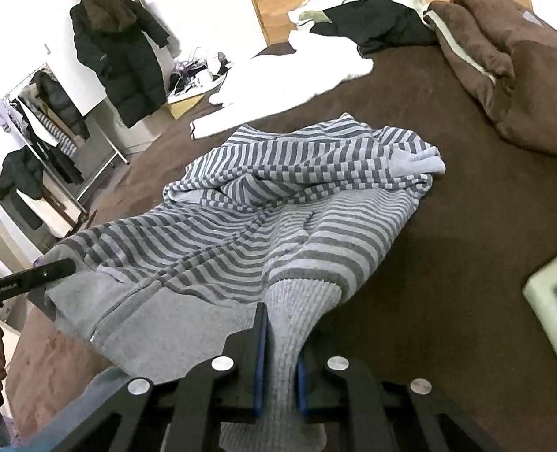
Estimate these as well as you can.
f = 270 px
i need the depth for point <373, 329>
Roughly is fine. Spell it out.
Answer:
Two hundred eighty-two millimetres
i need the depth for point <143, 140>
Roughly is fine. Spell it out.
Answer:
One thousand nine hundred forty-five millimetres
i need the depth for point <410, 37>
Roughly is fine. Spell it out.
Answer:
Seven hundred forty-five millimetres
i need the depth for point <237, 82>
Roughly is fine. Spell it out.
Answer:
Nine hundred twenty-two millimetres
